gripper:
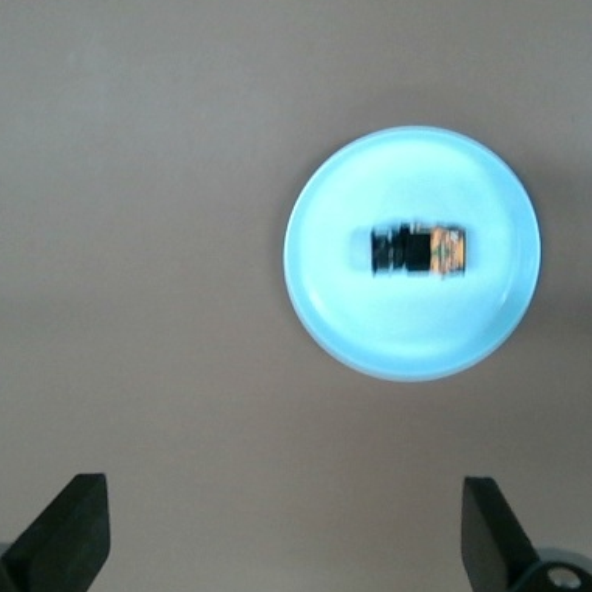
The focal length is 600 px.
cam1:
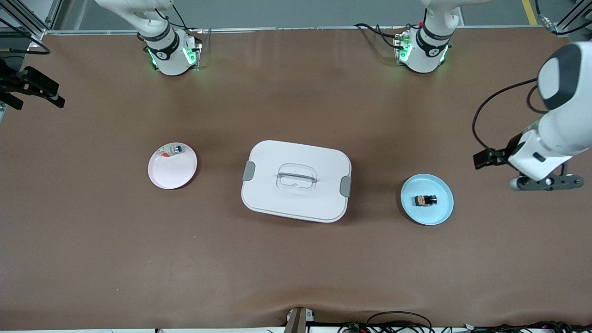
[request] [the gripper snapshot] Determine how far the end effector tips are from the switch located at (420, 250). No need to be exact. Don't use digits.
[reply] twenty-nine centimetres
